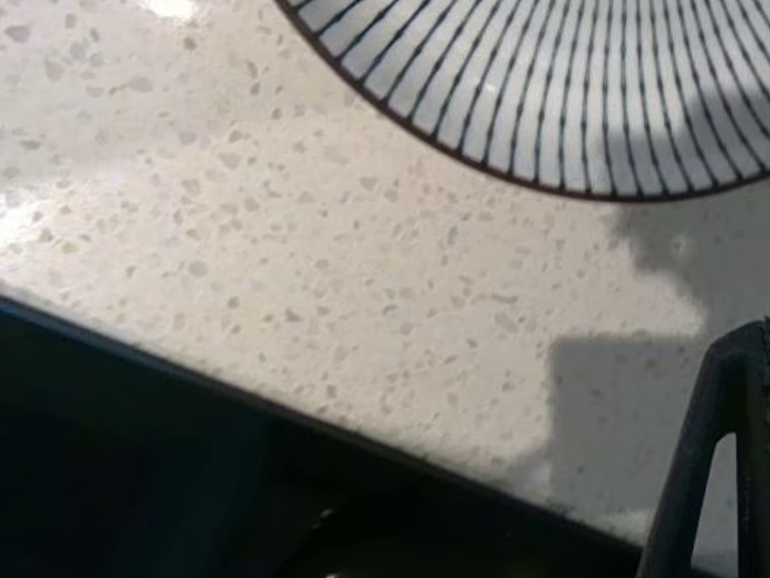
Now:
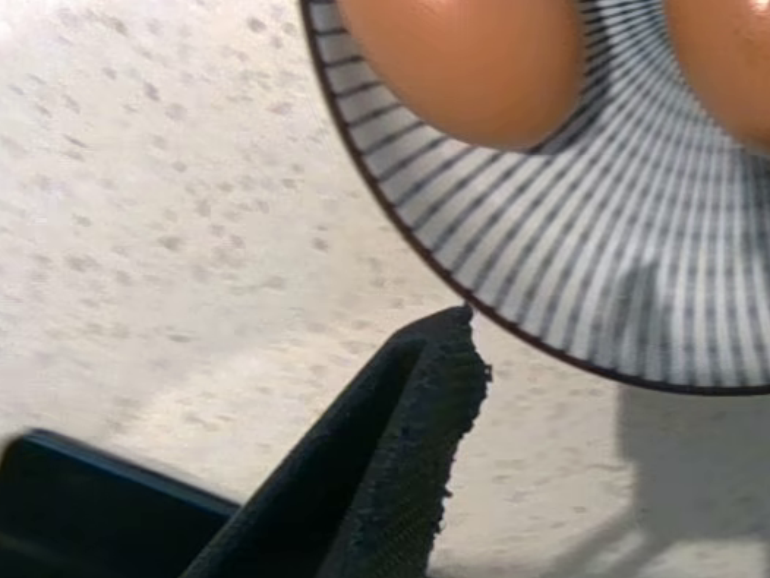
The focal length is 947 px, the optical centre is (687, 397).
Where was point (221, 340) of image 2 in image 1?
[78, 147]
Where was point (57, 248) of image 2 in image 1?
out of view
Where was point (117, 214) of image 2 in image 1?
out of view
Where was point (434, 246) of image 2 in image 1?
[316, 37]
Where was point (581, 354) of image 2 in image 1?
[475, 157]
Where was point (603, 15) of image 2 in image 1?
out of view
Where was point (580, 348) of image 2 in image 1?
[473, 151]
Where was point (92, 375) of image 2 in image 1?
out of view
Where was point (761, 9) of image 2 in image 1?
out of view
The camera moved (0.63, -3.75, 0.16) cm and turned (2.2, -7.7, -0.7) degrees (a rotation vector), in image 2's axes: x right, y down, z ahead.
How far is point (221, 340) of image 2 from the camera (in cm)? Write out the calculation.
Same point in image 1: (78, 147)
Lens distortion: small
With the camera's turn undone = (78, 147) rotated by (-2.2, 7.7, 0.7) degrees = (251, 196)
Disparity in y = 196 - 340 = -144 px
Pixels from centre = 196 - 397 = -201 px
Depth = (focal length * move down - pixels from centre * move ahead) / disparity = (947 * (-3.75) - (-201) * 0.16) / (-144) = (-3551.25 - (-32.16)) / (-144) = -3519.09 / (-144) = 24.4 cm
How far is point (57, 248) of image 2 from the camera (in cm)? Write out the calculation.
Same point in image 1: out of view, so can't triangulate
Depth ~ 23.1 cm
